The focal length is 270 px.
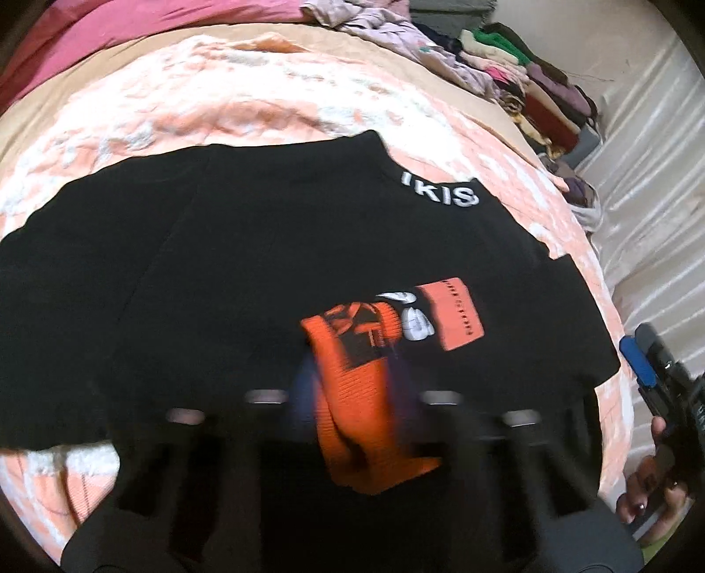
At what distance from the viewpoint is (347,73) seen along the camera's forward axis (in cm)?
31.7

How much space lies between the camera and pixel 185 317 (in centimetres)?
9.8

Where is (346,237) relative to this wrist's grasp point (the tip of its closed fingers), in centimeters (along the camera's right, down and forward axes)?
(-0.3, -5.9, 2.3)

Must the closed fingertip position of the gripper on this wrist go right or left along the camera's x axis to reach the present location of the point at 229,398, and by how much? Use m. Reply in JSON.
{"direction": "left", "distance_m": 0.048}

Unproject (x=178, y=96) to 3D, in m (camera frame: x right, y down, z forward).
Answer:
(-0.169, -0.180, 0.178)

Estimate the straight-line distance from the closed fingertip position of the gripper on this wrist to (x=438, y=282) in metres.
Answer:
0.071

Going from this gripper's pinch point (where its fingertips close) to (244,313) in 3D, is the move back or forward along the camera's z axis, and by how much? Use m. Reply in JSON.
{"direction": "back", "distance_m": 0.020}

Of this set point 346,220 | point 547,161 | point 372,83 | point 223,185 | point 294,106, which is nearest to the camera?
point 223,185

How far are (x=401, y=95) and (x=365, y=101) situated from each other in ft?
0.325

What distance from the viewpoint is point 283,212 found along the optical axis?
144mm

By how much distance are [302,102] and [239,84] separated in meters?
0.093

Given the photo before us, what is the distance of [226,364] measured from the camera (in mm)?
98

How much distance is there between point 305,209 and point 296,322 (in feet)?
0.222

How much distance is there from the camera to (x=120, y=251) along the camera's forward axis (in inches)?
3.77

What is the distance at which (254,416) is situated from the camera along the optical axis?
2.69 inches

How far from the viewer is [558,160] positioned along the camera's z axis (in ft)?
4.098

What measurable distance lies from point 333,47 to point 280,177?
0.504m

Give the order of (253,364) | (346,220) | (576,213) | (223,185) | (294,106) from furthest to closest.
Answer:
1. (576,213)
2. (294,106)
3. (346,220)
4. (223,185)
5. (253,364)

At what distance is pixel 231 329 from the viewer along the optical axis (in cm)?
10.5

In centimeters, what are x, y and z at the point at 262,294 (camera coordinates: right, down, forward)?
(-4.1, 0.6, 11.9)

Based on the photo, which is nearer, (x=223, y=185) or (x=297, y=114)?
(x=223, y=185)

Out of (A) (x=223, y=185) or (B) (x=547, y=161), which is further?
(B) (x=547, y=161)

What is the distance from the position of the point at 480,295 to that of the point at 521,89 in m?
1.672

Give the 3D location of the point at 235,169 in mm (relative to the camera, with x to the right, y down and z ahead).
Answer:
(-71, -67, 144)

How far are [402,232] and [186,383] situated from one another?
0.151m

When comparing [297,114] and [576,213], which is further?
[576,213]

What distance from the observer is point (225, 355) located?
0.328ft
